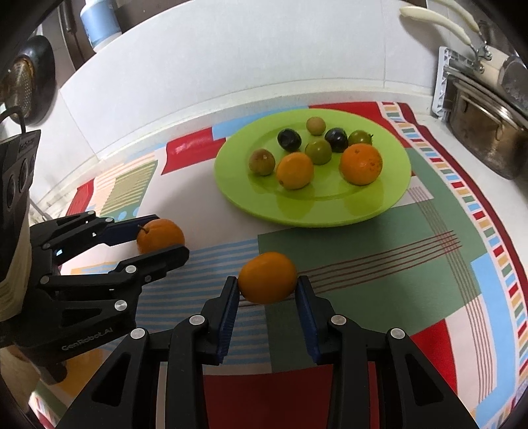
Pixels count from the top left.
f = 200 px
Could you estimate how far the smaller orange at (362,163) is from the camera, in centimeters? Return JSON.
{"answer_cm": 15.5}

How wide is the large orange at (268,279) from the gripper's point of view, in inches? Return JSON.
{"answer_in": 1.3}

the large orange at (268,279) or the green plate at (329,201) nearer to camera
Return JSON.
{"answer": "large orange"}

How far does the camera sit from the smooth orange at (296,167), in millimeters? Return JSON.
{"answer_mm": 171}

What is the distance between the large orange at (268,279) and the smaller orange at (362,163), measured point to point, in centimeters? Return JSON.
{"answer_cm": 12.7}

